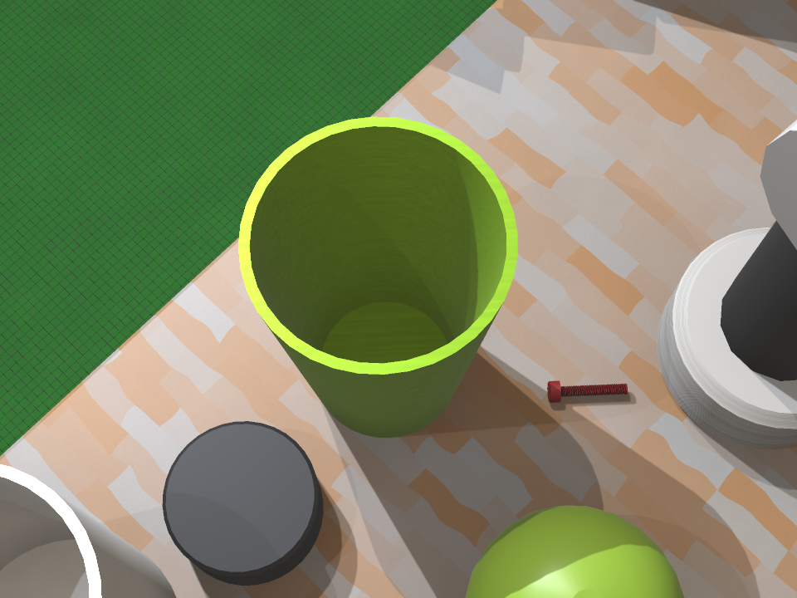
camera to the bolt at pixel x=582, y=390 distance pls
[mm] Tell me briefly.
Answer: Close to 413 mm.
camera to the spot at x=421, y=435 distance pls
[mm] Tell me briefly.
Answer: Close to 414 mm.
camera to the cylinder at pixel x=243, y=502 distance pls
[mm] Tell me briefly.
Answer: Close to 380 mm.
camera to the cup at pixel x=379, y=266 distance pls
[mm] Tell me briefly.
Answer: Close to 402 mm.
